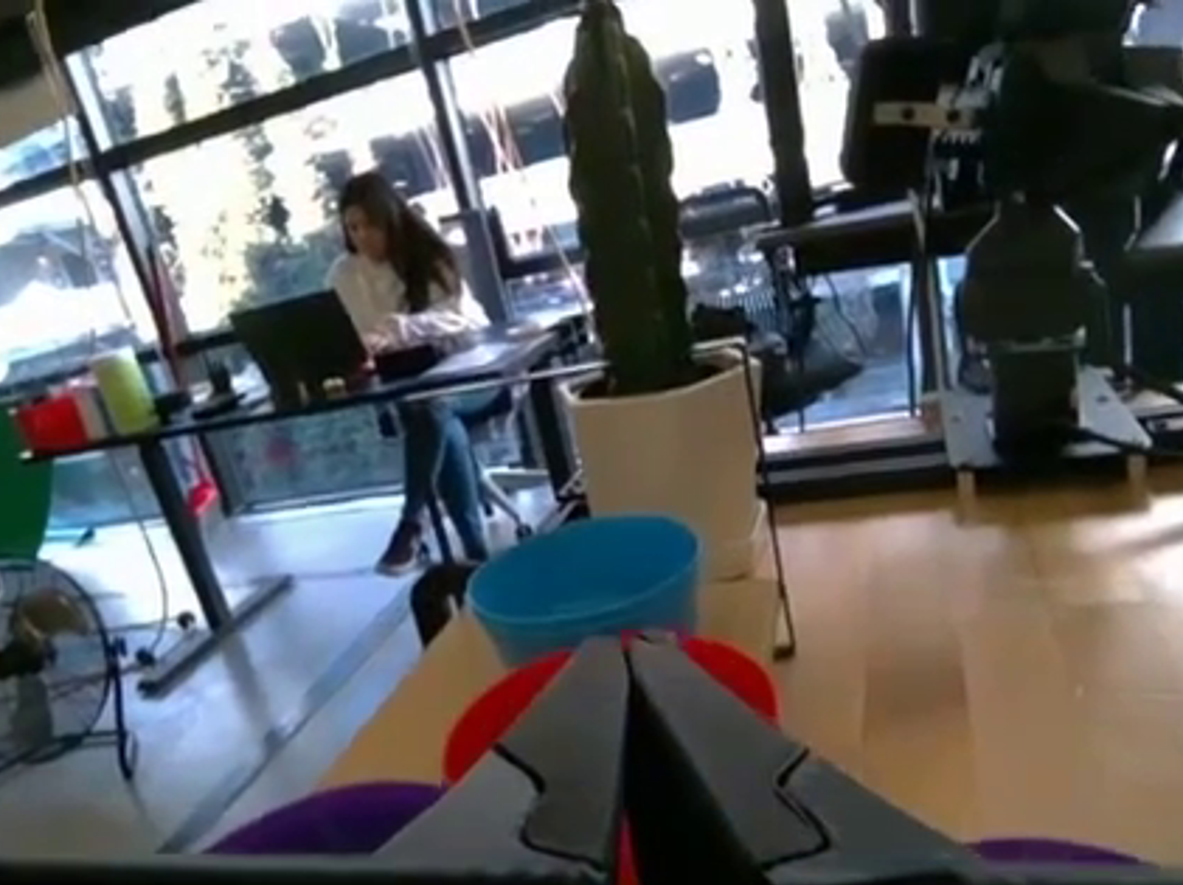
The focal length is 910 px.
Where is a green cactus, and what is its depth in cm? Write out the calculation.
Position in the image: (616, 102)
Opposite edges: (575, 202), (670, 191)
Apparent span = sqrt((670 - 575)^2 + (202 - 191)^2) = 96 px
True span ≈ 6.1 cm
Depth = focal length * true span / apparent span = 910 * 6.1 / 96 = 57.8 cm
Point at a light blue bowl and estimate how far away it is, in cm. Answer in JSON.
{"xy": [602, 577], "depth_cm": 49.2}
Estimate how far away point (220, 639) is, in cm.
306.1
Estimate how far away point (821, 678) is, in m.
0.50
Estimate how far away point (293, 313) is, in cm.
251.9
